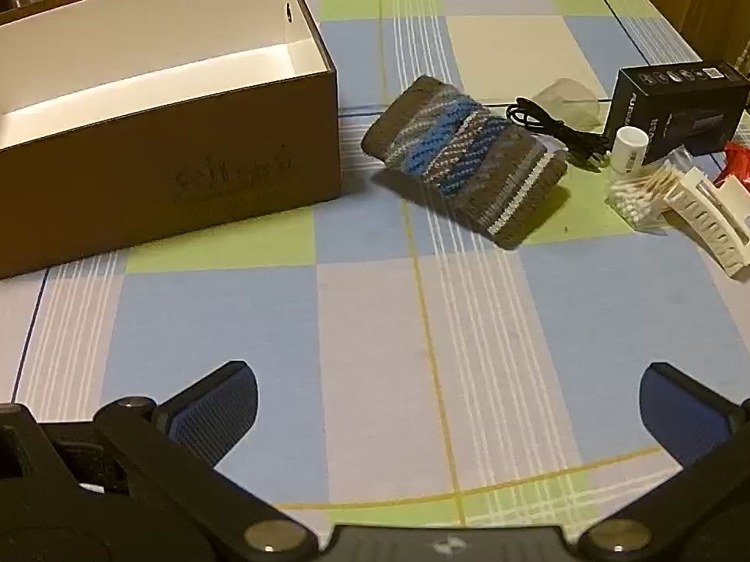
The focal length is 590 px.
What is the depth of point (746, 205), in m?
0.424
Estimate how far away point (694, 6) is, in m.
1.031
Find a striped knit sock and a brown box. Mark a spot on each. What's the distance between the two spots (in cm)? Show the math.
Striped knit sock: pixel (492, 170), depth ≈ 42.6 cm
Brown box: pixel (76, 156), depth ≈ 32.3 cm
Gap in the image plane ≈ 27.3 cm
Depth gap = 42.6 − 32.3 = 10.3 cm
Straight-line distance = √(gap in the image plane² + depth gap²) = √(27.3² + 10.3²) = 29.2 cm
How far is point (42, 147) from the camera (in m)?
0.307
